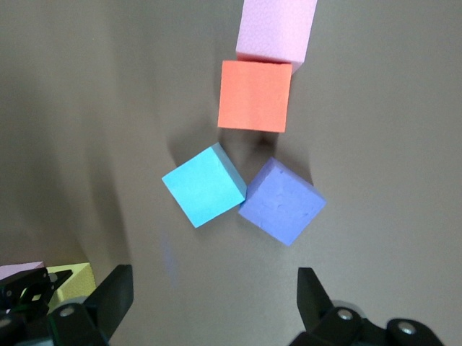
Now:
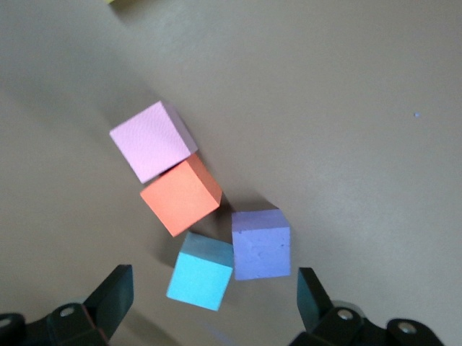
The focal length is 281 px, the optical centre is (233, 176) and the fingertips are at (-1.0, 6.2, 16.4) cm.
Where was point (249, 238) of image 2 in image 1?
[284, 184]
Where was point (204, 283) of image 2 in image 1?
[207, 192]
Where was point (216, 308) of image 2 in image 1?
[196, 225]
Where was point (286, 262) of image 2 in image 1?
[297, 232]
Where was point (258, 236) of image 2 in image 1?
[293, 188]
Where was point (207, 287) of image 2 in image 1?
[206, 199]
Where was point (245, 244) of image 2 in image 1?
[276, 186]
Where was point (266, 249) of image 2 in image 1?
[289, 206]
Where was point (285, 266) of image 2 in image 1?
[293, 234]
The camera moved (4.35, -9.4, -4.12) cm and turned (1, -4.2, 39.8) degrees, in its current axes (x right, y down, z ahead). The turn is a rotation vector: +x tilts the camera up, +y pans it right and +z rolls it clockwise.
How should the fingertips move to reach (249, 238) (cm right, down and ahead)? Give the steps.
Match in image 1: (284, 184)
Lens distortion: small
Corrected for the turn = (284, 184) rotated by (-1, 4.2, -39.8) degrees = (299, 147)
Disparity in y = 147 - 238 = -91 px
Pixels from centre = 147 - 176 = -29 px
Depth = (focal length * move down - pixels from centre * move ahead) / disparity = (281 * (-9.4) - (-29) * (-4.12)) / (-91) = (-2641.4 - 119.48) / (-91) = -2760.88 / (-91) = 30.3 cm
Right of the camera = (x - centre x) * depth / focal length = (249 - 233) * 30.3 / 281 = 1.7 cm
Down from the camera = (y - centre y) * depth / focal length = (238 - 176) * 30.3 / 281 = 6.7 cm
Offset = (right, down, depth) - fingertips = (1.7, 6.7, 30.3) - (-1.0, 6.2, 16.4) = (2.7, 0.5, 13.9) cm
Between the fingers? no
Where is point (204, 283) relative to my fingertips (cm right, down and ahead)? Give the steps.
Match in image 1: (207, 192)
Lens distortion: small
Corrected for the turn = (207, 192) rotated by (-1, 4.2, -39.8) degrees = (244, 203)
Disparity in y = 203 - 283 = -80 px
Pixels from centre = 203 - 176 = 27 px
Depth = (focal length * move down - pixels from centre * move ahead) / disparity = (281 * (-9.4) - 27 * (-4.12)) / (-80) = (-2641.4 - (-111.24)) / (-80) = -2530.16 / (-80) = 31.6 cm
Right of the camera ~ -3.2 cm
Down from the camera ~ 12.2 cm
Offset = (right, down, depth) - fingertips = (-3.2, 12.2, 31.6) - (-1.0, 6.2, 16.4) = (-2.2, 6.0, 15.2) cm
Between the fingers? no
